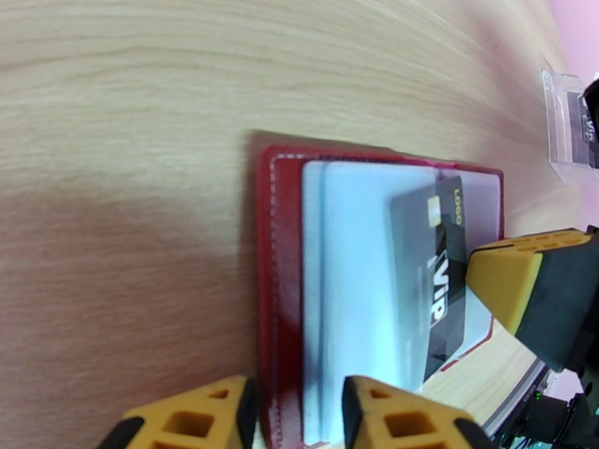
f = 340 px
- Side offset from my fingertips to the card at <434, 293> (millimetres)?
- 55 millimetres to the right or so.
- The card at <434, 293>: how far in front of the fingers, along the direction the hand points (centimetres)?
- Around 4.0 centimetres to go.
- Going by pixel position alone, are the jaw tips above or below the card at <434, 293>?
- In the picture, the jaw tips are below the card at <434, 293>.
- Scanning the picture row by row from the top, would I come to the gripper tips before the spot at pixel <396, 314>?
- No.
